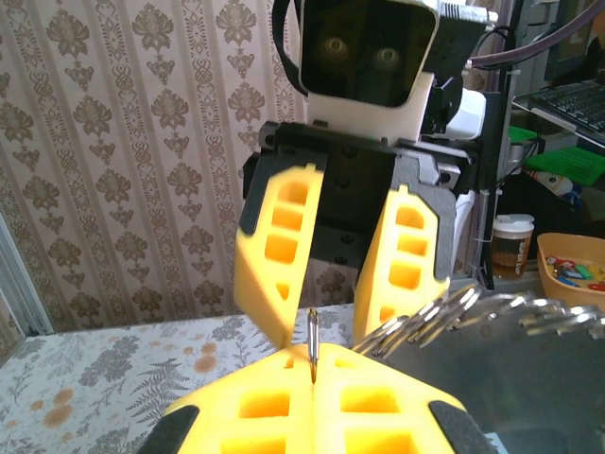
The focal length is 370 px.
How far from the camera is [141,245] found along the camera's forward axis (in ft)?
2.570

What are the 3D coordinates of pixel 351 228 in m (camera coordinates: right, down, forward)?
(0.022, 0.000, 0.179)

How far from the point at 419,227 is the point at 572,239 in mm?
925

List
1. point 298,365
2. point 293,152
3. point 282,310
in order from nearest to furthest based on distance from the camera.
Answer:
point 298,365 → point 282,310 → point 293,152

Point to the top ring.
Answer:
[313, 338]

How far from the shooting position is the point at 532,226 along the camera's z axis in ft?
2.592

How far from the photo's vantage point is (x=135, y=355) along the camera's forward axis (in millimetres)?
708

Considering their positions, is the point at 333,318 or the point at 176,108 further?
the point at 333,318

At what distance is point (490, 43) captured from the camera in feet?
2.093

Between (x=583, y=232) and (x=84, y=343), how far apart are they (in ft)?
4.257

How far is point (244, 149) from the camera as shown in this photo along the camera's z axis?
0.715m

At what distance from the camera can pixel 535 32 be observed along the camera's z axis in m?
0.629

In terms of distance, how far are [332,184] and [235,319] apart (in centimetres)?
67.4

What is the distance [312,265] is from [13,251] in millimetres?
631

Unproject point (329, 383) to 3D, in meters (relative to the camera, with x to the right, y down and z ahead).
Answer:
(0.005, 0.030, 0.071)

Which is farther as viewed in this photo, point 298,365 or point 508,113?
point 508,113

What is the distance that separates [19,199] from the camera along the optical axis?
0.721m

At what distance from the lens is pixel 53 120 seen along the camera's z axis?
0.665m
